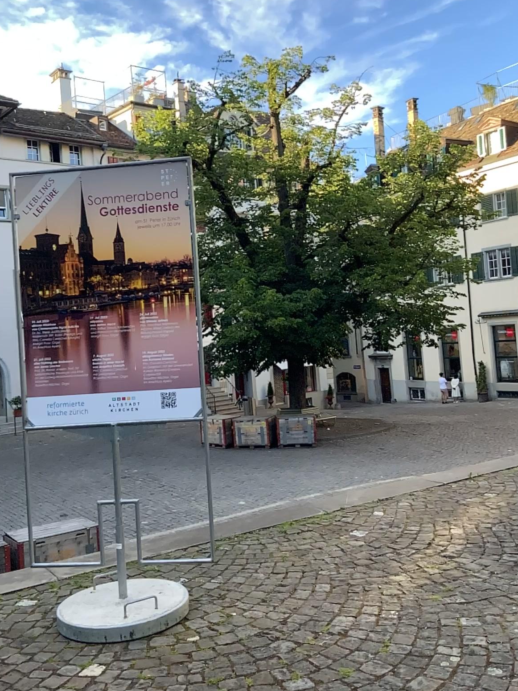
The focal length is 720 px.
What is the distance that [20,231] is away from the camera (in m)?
3.60

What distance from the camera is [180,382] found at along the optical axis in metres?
3.59

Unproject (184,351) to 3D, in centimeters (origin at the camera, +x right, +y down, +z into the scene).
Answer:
(-38, 3, 360)

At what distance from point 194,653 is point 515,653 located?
1324 mm

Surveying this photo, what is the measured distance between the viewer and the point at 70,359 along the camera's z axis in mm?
3649

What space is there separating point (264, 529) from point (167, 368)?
67.9 inches

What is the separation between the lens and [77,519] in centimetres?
501

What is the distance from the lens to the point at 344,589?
3.74 m

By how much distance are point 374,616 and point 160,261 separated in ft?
6.49

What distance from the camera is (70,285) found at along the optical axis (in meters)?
3.63

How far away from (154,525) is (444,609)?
6.81ft

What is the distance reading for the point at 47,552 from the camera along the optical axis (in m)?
4.51

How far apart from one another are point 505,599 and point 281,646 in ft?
3.71

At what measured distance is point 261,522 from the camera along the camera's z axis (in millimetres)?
4890

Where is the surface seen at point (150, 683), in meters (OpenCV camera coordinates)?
(-0.42, 1.32, 2.90)

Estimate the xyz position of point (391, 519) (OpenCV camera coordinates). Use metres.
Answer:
(0.90, 1.18, 4.91)

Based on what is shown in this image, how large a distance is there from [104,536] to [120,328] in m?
1.70

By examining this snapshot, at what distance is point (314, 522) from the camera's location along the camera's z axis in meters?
4.92
